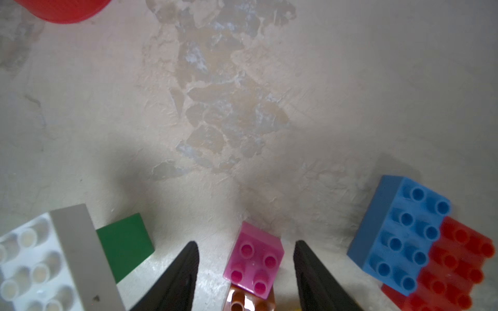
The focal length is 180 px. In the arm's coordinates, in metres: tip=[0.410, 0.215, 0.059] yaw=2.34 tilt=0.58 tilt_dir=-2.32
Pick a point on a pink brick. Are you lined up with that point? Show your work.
Pink brick: at (254, 265)
Spot straight below the gripper: (248, 239)
Offset right in the image ~ 0.004 m
Offset up in the image ~ -0.015 m
Image right, in the arm's axes = (cos(yaw), sin(yaw)) = (cos(2.34), sin(2.34)) = (-0.696, 0.718)
Image up, in the arm's axes = (-sin(yaw), cos(yaw)) = (-0.718, -0.696)
Move = offset right * image right + offset up * image up = 0.004 * (-0.696, 0.718) + (-0.015) * (-0.718, -0.696) = (0.008, 0.013) m
Target = tip + move = (0.410, 0.215) + (0.008, 0.013) = (0.418, 0.228) m
Distance to move = sqrt(0.008**2 + 0.013**2) = 0.015 m
Lined up (within 0.02 m)? 0.015 < 0.02, so yes
